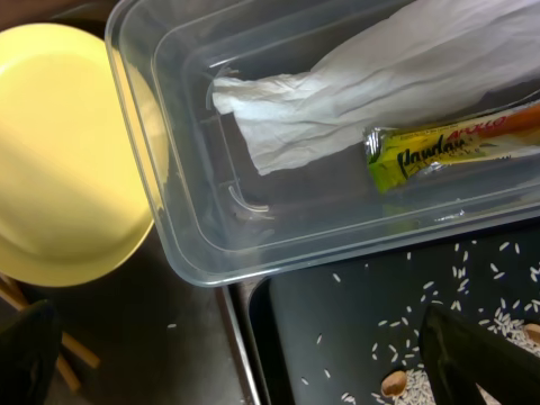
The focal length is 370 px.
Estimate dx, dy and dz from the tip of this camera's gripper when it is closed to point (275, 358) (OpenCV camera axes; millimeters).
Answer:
(13, 81, 176)

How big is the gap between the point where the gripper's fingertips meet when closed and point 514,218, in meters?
0.124

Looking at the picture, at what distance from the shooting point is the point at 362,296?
26.1 centimetres

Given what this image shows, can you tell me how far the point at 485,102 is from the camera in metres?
0.232

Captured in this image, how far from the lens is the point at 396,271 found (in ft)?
0.845

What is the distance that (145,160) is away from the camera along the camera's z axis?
0.160 m

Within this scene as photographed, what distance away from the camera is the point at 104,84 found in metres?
0.255

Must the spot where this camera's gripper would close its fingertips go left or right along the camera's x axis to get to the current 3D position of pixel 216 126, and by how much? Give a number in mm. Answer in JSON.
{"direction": "left", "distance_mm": 28}

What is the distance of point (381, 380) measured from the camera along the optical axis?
0.266m

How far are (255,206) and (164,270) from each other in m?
0.085

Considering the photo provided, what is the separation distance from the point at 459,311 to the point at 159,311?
212 mm

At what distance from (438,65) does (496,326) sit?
0.174 metres

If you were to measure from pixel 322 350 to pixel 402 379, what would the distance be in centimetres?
5.8

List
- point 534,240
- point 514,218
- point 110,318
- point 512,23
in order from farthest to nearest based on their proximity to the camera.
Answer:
point 110,318
point 534,240
point 512,23
point 514,218

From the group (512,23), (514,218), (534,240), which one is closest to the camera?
(514,218)

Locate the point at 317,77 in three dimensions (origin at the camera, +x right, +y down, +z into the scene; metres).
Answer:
(0.028, -0.076, 0.223)

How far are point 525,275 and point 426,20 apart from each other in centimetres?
17.3

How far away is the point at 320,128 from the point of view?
23.5 centimetres

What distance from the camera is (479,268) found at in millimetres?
253

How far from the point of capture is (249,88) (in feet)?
0.745

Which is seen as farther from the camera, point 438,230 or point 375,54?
point 375,54

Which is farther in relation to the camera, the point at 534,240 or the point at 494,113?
the point at 534,240

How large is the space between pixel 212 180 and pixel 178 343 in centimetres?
12.8

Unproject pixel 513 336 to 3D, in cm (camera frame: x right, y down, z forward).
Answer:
(16.0, 8.9, 25.6)

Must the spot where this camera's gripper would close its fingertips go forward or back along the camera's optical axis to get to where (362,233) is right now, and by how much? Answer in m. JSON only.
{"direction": "forward", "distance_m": 0.074}

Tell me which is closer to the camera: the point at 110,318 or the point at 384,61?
the point at 384,61

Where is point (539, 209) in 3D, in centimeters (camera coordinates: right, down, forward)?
(10.4, 0.3, 15.1)
